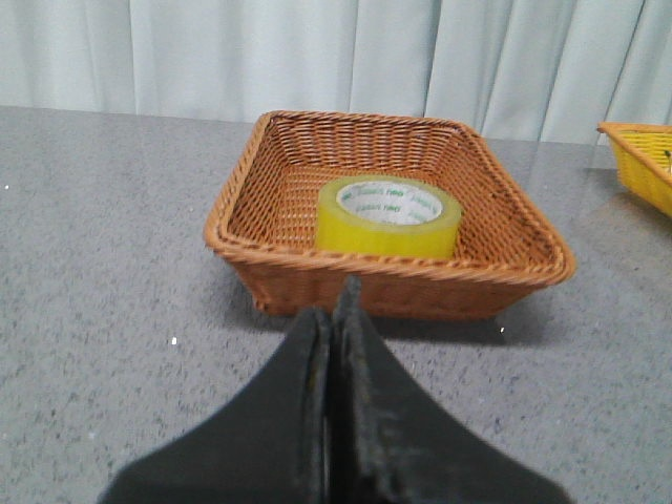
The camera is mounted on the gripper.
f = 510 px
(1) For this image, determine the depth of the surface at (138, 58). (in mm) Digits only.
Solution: 728
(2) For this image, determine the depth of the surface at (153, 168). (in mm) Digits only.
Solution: 588
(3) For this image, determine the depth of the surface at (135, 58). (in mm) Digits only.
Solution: 728
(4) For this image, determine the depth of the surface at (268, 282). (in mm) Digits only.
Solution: 328
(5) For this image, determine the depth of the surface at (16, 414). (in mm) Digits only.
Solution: 272
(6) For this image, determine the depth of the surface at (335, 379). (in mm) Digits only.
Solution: 97
